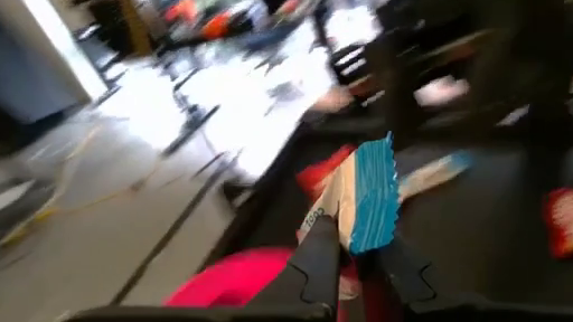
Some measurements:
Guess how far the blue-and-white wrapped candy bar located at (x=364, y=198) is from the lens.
8.4 cm
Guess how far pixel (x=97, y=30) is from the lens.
220.2 cm
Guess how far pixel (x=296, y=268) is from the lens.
7.1 cm
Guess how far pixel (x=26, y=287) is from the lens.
205.3 cm
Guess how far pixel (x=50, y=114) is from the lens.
425.9 cm
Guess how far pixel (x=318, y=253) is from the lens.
7.8 cm
